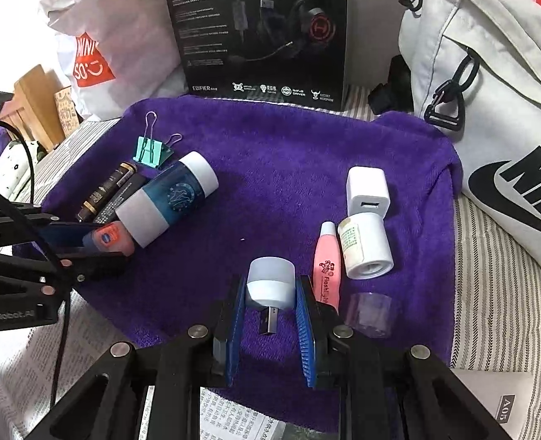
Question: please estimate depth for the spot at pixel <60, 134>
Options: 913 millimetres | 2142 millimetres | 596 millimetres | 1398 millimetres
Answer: 596 millimetres

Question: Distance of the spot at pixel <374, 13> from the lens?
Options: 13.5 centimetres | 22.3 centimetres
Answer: 22.3 centimetres

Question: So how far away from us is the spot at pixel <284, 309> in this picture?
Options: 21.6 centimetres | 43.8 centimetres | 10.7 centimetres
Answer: 10.7 centimetres

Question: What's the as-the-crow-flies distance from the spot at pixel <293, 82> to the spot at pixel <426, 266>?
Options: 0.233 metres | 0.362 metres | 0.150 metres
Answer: 0.233 metres

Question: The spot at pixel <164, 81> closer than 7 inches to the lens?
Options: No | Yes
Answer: No

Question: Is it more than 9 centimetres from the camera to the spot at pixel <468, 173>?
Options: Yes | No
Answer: Yes

